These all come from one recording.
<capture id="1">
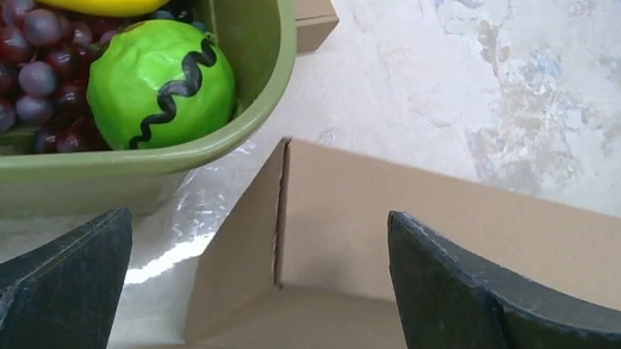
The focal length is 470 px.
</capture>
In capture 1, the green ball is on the left.
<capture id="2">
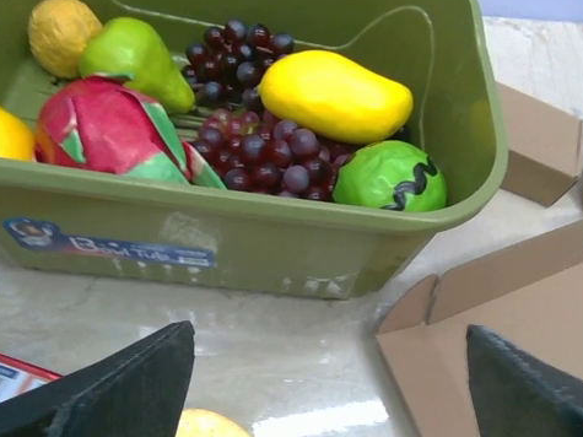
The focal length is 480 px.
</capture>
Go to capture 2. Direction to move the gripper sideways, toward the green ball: right.
